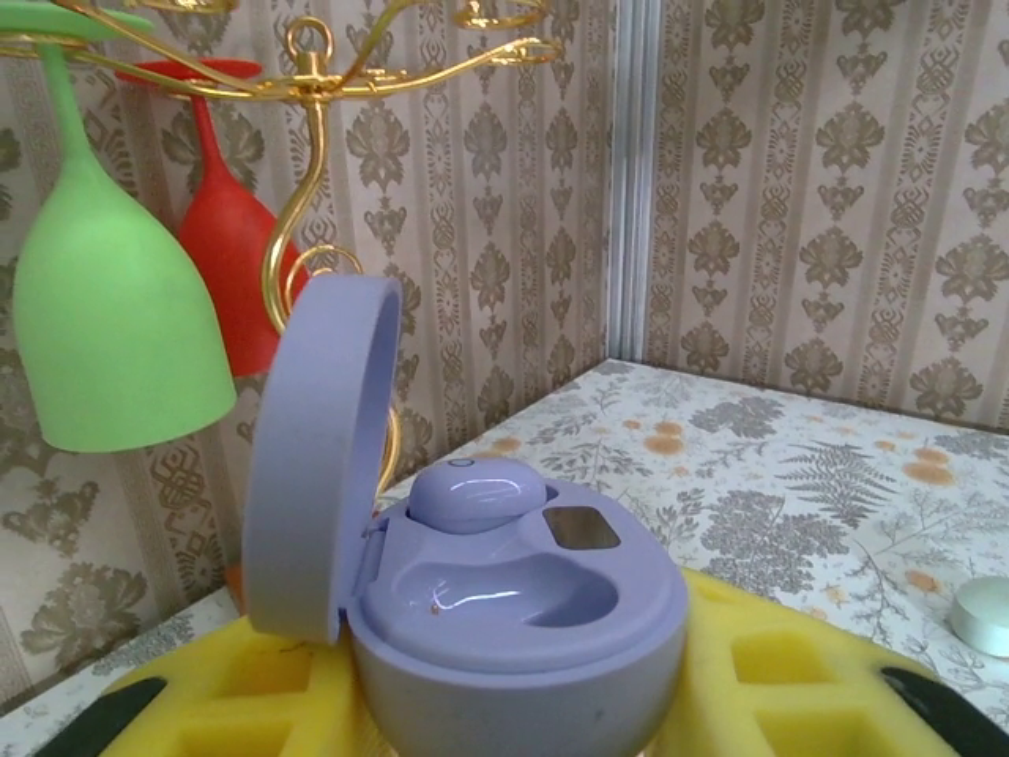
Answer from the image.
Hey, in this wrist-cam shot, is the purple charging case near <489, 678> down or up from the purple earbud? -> down
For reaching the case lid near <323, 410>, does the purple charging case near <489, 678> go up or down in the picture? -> up
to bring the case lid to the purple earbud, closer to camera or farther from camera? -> farther
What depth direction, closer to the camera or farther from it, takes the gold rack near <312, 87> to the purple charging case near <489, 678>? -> closer
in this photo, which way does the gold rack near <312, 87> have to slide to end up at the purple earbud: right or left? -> right
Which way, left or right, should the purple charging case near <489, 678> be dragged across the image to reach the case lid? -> left
